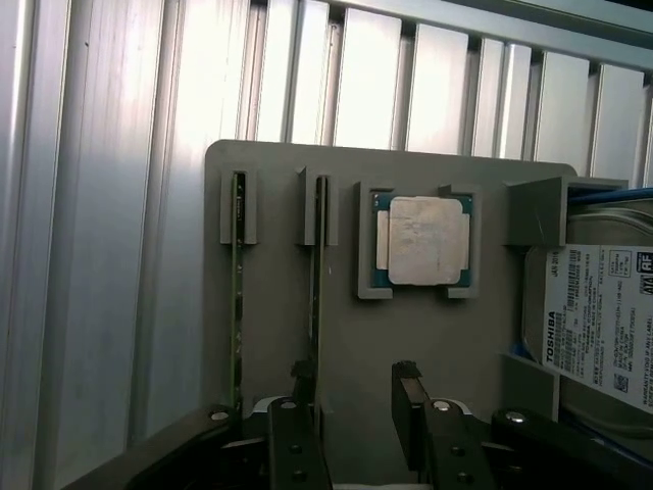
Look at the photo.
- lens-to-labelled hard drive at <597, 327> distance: 17.0 cm
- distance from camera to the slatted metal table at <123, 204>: 19.1 cm
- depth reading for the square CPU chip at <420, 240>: 19.6 cm
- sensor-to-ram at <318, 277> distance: 18.1 cm
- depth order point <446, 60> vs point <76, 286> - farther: point <446, 60>
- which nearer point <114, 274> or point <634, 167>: point <114, 274>
